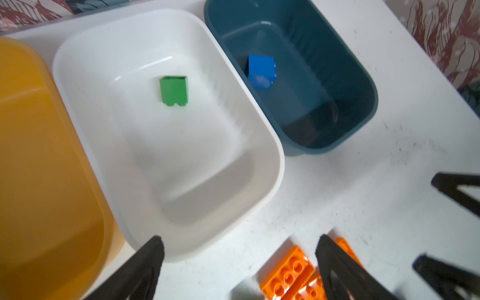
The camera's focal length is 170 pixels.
Jaw opening for the green brick?
A. 3 centimetres
B. 7 centimetres
A
How far from the camera would you say the orange lego seen at (287, 278) is?
A. 37 centimetres
B. 20 centimetres
B
Estimate, in the real 3D scene, the distance from the orange lego seen at (287, 278) to the white tub seen at (187, 166).
A. 18 centimetres
B. 11 centimetres
A
